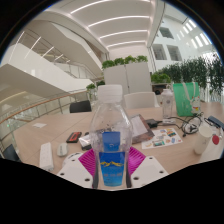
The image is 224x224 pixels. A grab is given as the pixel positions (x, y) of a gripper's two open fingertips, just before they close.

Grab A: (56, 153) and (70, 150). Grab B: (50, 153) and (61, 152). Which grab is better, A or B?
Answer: A

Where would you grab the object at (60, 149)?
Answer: [[57, 156], [68, 154]]

